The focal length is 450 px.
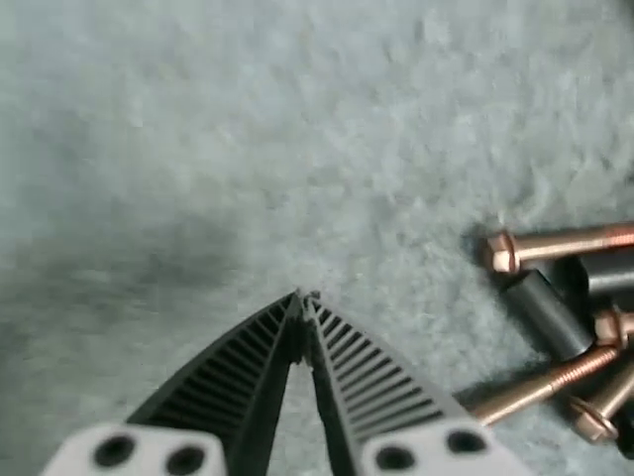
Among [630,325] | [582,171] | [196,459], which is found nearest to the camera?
[196,459]

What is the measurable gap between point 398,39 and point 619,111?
0.103 meters

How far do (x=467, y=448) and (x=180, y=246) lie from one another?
0.162 m

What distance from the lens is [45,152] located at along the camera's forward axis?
226 mm

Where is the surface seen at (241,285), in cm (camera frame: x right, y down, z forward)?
(-3.4, 2.1, 20.2)

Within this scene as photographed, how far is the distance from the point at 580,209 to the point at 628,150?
0.112 feet

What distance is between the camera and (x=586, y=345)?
0.555ft

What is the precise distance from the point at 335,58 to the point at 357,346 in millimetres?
158

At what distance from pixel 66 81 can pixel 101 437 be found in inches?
8.51

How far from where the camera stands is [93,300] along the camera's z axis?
0.209 m

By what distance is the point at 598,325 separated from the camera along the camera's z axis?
0.561 ft

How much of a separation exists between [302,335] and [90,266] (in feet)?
0.448

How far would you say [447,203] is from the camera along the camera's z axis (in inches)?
7.77

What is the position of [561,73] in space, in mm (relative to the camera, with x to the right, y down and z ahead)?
(111, -74, 202)

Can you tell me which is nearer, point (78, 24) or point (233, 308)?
point (233, 308)

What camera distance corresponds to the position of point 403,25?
216 millimetres

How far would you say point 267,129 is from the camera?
21.4 cm

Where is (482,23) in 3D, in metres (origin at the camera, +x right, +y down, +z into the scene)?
(0.079, -0.101, 0.211)

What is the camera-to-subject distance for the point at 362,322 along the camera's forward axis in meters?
0.193

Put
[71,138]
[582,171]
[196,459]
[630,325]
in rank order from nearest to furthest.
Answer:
[196,459], [630,325], [582,171], [71,138]

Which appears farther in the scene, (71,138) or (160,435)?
(71,138)

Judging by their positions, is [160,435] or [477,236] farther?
[477,236]

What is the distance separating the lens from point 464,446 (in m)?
0.076
